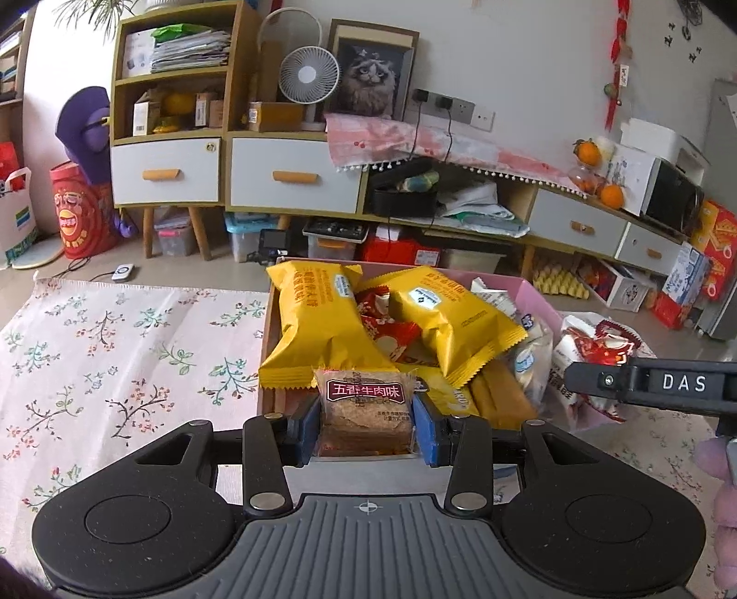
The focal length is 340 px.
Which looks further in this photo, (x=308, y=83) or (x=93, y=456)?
(x=308, y=83)

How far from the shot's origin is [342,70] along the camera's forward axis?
0.89 m

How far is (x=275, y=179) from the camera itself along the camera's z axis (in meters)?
0.84

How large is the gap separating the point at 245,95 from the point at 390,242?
2.058ft

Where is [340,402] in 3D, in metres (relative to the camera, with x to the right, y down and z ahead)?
(-0.012, 0.034, 0.137)

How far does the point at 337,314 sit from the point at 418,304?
63 millimetres

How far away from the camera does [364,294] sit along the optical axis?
0.791ft

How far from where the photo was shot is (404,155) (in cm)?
85.4

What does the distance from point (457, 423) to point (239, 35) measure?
0.99 m

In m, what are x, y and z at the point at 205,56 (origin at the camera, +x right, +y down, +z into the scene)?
(-0.421, -0.670, 0.613)

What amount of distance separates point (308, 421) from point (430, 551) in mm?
71

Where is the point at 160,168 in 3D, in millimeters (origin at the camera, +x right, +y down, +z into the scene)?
(-582, -418, 765)

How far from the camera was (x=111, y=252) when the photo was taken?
94.0 centimetres

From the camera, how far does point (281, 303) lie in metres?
0.21

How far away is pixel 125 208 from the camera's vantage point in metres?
0.88

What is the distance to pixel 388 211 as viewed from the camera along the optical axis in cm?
93.5

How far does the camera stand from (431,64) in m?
0.92

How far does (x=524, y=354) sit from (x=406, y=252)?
84.8 cm

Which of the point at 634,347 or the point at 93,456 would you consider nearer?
the point at 93,456

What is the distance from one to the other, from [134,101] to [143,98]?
43 millimetres

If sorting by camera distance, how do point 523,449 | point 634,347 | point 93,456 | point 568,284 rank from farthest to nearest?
point 568,284
point 634,347
point 93,456
point 523,449

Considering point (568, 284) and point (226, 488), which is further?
point (568, 284)

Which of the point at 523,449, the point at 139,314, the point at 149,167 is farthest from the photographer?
the point at 149,167
